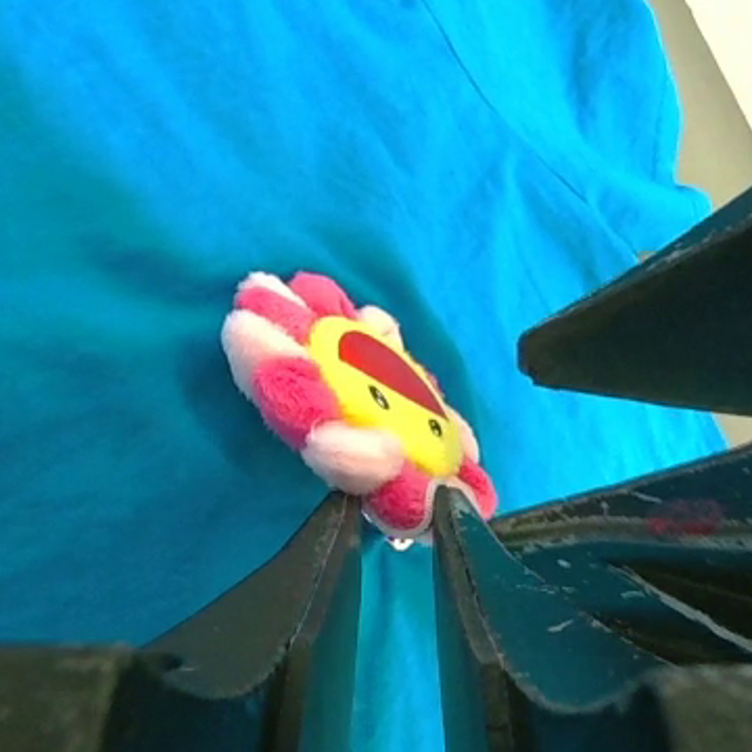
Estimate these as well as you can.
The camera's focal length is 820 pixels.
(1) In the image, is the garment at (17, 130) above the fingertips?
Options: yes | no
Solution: yes
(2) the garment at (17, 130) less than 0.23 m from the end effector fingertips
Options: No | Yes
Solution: Yes
